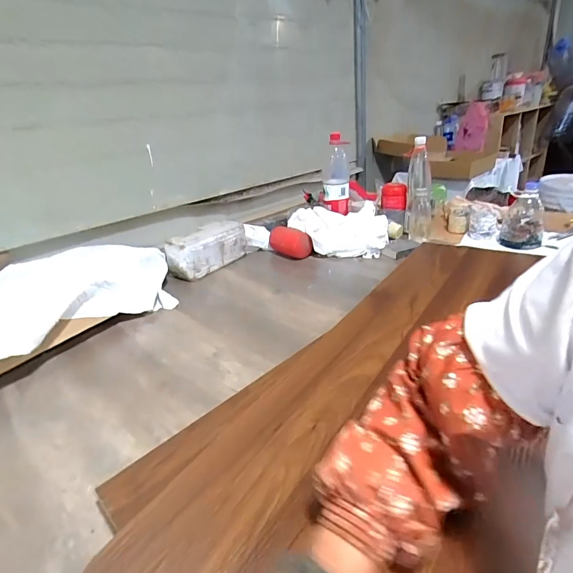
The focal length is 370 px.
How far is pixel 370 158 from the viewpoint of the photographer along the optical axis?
77.97 inches

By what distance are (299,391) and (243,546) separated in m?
0.207

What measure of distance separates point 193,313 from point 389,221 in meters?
0.664

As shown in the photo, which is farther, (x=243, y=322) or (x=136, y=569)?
(x=243, y=322)

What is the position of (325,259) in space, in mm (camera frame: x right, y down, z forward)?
(111, -77, 1060)

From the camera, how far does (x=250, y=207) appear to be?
1.563 m

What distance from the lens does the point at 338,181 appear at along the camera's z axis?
3.966 ft

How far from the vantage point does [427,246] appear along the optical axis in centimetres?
96.1

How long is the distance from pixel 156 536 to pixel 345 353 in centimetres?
34.4

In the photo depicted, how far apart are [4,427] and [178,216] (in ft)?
2.876

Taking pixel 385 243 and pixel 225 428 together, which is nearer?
pixel 225 428

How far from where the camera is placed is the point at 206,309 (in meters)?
0.841

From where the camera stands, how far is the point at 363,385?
0.520 metres

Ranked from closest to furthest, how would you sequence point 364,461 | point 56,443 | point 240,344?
point 364,461
point 56,443
point 240,344

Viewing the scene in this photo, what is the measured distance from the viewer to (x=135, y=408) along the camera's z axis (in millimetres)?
576

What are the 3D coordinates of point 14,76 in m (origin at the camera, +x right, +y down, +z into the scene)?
(-0.761, -0.586, 1.039)

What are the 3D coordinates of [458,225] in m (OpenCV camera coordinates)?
(0.522, -0.184, 1.124)

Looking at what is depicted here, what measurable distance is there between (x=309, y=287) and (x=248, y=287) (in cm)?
15.6

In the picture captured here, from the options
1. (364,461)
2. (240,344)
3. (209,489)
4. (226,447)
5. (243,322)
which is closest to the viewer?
(364,461)

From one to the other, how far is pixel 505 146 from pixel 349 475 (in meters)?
2.740

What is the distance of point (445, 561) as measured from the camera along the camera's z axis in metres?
0.311

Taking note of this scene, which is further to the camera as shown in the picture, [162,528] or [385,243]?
[385,243]

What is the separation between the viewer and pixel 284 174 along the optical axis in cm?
180.5
